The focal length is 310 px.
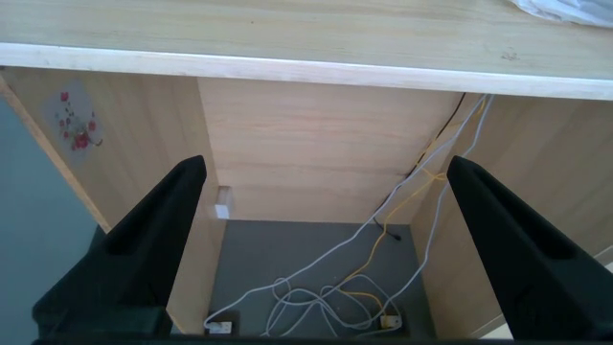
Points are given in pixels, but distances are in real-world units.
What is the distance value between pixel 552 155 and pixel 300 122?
24.26 inches

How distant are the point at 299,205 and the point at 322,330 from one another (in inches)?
17.80

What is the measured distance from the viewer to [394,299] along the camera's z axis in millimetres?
1163

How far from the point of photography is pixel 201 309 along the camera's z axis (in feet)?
3.305

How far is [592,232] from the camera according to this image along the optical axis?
1.901 feet

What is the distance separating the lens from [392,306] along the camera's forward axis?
114.8 centimetres

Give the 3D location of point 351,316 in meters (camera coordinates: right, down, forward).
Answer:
(0.156, 0.488, 1.119)

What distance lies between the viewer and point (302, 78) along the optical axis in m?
0.286

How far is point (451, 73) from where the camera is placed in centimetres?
28.7

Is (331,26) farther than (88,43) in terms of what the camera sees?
Yes

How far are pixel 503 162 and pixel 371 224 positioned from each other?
62.8 cm

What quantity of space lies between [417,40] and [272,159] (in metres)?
0.769

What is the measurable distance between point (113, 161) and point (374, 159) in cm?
79.4

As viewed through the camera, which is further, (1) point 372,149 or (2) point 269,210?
(2) point 269,210

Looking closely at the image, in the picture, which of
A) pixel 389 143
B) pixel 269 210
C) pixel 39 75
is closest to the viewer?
pixel 39 75

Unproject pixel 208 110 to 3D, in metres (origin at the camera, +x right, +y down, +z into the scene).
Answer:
(-0.283, -0.194, 0.896)

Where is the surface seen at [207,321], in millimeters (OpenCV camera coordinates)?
(-340, 483, 1066)

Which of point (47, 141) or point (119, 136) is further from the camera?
point (119, 136)

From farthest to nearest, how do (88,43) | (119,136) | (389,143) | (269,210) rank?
(269,210) > (389,143) > (119,136) > (88,43)

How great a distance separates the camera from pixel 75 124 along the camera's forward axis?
0.370 m

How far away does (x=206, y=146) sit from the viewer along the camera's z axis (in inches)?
37.26

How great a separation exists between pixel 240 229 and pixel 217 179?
0.913 ft

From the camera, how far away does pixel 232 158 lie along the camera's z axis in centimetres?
104.2
